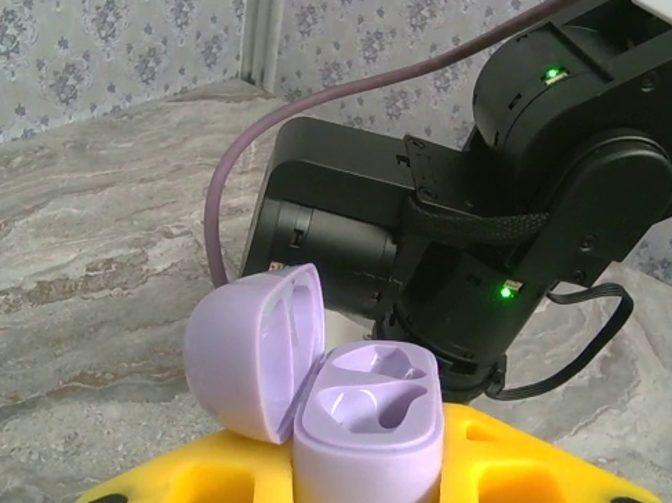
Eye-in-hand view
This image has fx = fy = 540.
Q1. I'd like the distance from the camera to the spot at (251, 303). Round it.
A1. Approximately 3 inches

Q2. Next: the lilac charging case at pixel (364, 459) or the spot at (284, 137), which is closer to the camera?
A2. The lilac charging case at pixel (364, 459)

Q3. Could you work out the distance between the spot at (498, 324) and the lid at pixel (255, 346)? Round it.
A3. Approximately 6 inches

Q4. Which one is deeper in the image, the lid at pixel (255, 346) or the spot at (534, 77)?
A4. The spot at (534, 77)

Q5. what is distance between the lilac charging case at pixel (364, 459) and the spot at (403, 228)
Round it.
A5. Approximately 5 inches

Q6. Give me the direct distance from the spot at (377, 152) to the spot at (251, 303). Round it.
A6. Approximately 5 inches

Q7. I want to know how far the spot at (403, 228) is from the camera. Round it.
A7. Approximately 7 inches

